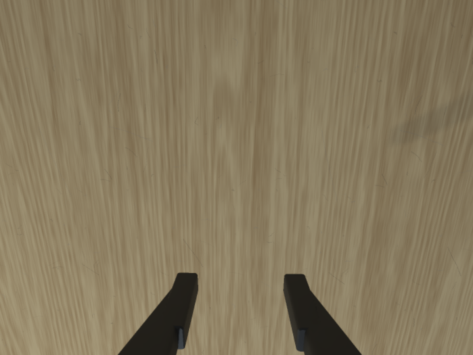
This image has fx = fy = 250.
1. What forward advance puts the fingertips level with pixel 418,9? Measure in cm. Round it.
I'd say 8 cm.
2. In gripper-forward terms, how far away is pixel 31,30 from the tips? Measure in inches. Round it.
About 3 in along the axis.
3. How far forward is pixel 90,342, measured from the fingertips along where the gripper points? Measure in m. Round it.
About 0.07 m.
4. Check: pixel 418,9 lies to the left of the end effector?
No
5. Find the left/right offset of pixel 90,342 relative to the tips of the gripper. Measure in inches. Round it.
Maybe 5 in to the left.
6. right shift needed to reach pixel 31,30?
No
